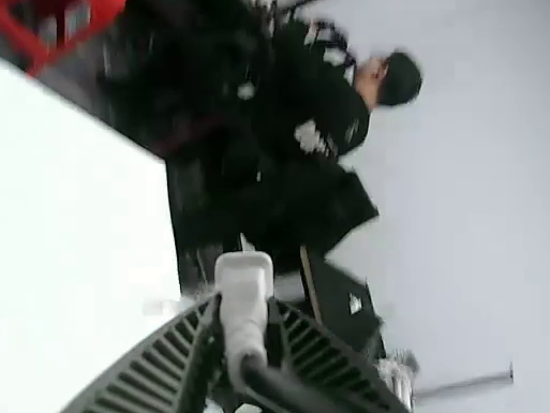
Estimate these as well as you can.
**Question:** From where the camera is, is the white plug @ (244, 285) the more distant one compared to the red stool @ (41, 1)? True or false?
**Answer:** False.

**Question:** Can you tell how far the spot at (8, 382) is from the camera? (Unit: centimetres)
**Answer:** 44.1 centimetres.

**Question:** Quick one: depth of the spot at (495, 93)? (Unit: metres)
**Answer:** 2.511 metres.

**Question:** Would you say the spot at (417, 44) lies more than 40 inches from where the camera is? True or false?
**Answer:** True.

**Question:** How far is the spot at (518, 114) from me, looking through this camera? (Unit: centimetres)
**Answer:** 245.4 centimetres.

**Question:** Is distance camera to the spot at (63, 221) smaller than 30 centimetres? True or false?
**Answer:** False.

